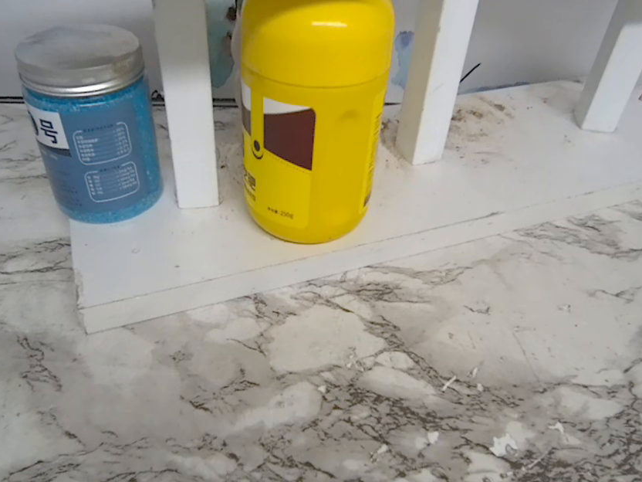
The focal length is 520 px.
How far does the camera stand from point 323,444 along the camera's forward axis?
0.214 metres

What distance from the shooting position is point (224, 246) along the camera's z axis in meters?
0.280

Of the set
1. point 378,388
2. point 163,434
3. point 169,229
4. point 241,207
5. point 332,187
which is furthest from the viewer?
point 241,207

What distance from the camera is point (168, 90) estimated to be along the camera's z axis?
0.857 feet

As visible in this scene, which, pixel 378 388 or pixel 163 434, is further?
pixel 378 388

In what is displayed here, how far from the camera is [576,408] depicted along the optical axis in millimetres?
240

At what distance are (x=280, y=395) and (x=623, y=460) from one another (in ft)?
0.478

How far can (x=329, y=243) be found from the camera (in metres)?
0.288

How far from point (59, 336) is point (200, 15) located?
158 millimetres

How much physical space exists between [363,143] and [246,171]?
0.207 ft

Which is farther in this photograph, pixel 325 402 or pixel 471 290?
pixel 471 290

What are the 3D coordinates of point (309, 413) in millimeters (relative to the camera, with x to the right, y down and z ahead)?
(-5, 71, 224)

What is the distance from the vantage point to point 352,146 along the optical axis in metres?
0.253

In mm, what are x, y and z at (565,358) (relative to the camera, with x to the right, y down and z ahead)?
(118, 54, 261)

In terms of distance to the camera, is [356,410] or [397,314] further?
[397,314]

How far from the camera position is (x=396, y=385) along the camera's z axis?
0.786 ft

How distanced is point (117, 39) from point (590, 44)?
408 millimetres

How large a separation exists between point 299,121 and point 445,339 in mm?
123

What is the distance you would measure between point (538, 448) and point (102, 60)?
0.848 ft

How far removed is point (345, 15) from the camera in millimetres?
220

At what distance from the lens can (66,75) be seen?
241 mm

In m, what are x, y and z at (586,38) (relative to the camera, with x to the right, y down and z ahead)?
(0.229, -0.164, 0.479)

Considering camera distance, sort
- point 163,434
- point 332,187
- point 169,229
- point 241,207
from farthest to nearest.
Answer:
1. point 241,207
2. point 169,229
3. point 332,187
4. point 163,434
